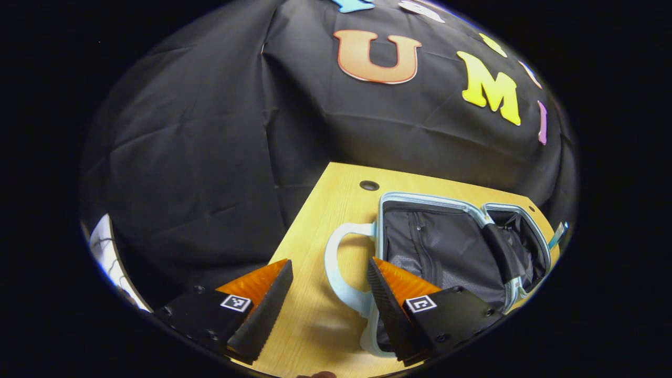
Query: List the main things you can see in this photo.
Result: There is an open case with a pale handle, a table, a dark cloth backdrop, colourful letters and two gripper fingers.
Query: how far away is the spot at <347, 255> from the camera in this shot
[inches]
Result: About 8.7 inches.
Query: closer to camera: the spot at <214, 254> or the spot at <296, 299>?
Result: That's the spot at <296, 299>.
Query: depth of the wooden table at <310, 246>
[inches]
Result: Depth: 9.0 inches.
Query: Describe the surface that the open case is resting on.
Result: It rests on a light, yellowish table with a wood-grain look.
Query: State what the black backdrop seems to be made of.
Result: It seems to be made of creased fabric.
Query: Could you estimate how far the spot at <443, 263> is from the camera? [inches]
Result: Somewhere near 6.5 inches.
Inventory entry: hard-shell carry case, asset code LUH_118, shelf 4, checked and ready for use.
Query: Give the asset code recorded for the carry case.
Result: LUH_118
